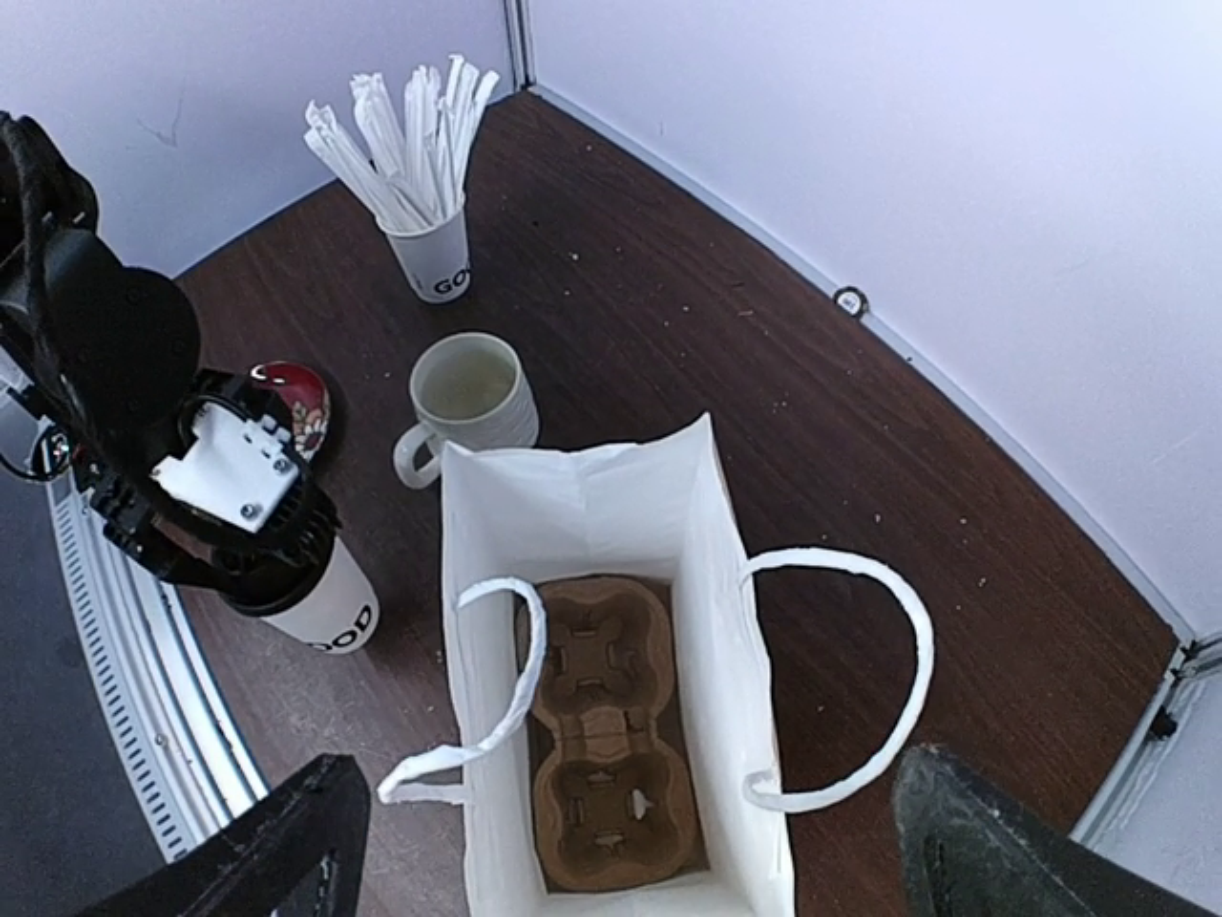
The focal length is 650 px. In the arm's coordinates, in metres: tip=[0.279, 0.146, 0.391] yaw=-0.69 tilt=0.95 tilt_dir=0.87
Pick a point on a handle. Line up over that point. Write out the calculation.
Handle: pixel (455, 755)
Going straight down, the gripper lands at: (620, 803)
Gap right in the picture ≈ -0.037 m
Gap up in the picture ≈ 0.009 m
Picture right, in the arm's axes = (cos(yaw), sin(yaw)) = (cos(-0.69), sin(-0.69)) = (0.771, -0.637)
Picture up, in the arm's axes = (-sin(yaw), cos(yaw)) = (0.637, 0.771)
Move = gap right × picture right + gap up × picture up = -0.037 × (0.771, -0.637) + 0.009 × (0.637, 0.771) = (-0.023, 0.031) m
New position = tip + move = (0.279, 0.146) + (-0.023, 0.031) = (0.256, 0.177) m
Length of the move = √((-0.023)² + 0.031²) = 0.039 m
Lined up before moving (within 0.02 m)? 0.039 ≥ 0.02, so no
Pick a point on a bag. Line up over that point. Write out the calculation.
Bag: pixel (531, 516)
Going straight down, the gripper lands at: (620, 803)
Gap right in the picture ≈ -0.043 m
Gap up in the picture ≈ 0.134 m
Picture right, in the arm's axes = (cos(yaw), sin(yaw)) = (cos(-0.69), sin(-0.69)) = (0.771, -0.637)
Picture up, in the arm's axes = (-sin(yaw), cos(yaw)) = (0.637, 0.771)
Move = gap right × picture right + gap up × picture up = -0.043 × (0.771, -0.637) + 0.134 × (0.637, 0.771) = (0.052, 0.131) m
New position = tip + move = (0.279, 0.146) + (0.052, 0.131) = (0.331, 0.277) m
Length of the move = √(0.052² + 0.131²) = 0.141 m
Lined up before moving (within 0.02 m)? 0.141 ≥ 0.02, so no
